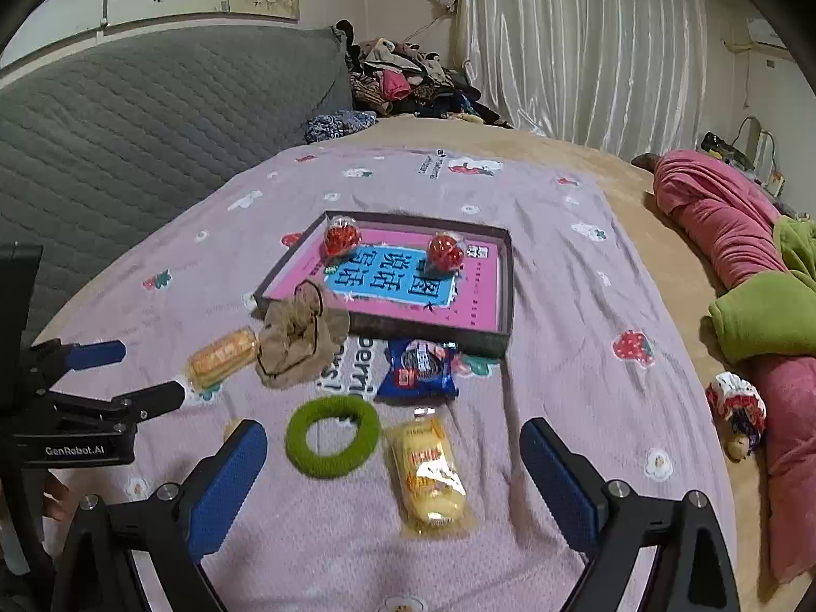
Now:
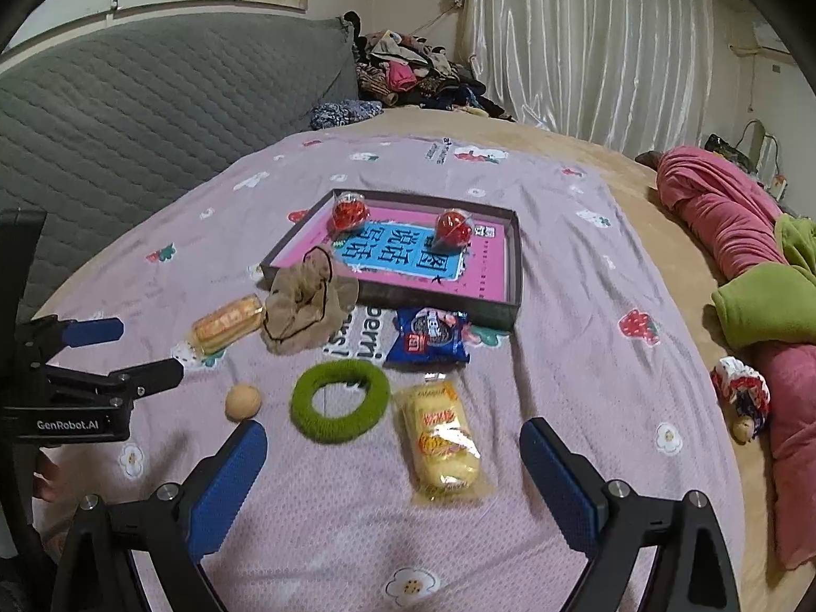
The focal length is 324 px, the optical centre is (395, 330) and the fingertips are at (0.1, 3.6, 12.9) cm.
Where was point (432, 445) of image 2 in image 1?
[419, 483]
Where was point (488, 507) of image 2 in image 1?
[475, 538]
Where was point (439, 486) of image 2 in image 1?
[426, 521]
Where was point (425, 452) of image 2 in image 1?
[412, 489]
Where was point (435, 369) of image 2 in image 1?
[424, 403]
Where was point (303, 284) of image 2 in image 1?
[295, 317]
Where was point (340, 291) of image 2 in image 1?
[330, 325]
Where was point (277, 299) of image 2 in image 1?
[270, 333]
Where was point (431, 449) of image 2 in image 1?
[418, 487]
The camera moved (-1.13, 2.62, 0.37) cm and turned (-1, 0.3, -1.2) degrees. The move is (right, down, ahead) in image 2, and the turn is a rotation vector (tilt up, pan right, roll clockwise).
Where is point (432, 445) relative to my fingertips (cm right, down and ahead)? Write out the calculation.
Match in image 1: (419, 483)
Lens distortion: too large to triangulate
Depth ≈ 20.3 cm
Right of the camera ≈ 2.5 cm
Down from the camera ≈ 7.6 cm
Offset = (right, down, depth) - fingertips = (2.5, 7.6, 20.3) - (0.1, 3.6, 12.9) = (2.4, 4.0, 7.4) cm
Between the fingers? no
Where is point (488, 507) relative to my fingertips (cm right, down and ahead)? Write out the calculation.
Match in image 1: (475, 538)
Lens distortion: too large to triangulate
Depth ≈ 19.4 cm
Right of the camera ≈ 6.5 cm
Down from the camera ≈ 12.4 cm
Offset = (right, down, depth) - fingertips = (6.5, 12.4, 19.4) - (0.1, 3.6, 12.9) = (6.4, 8.8, 6.5) cm
Between the fingers? no
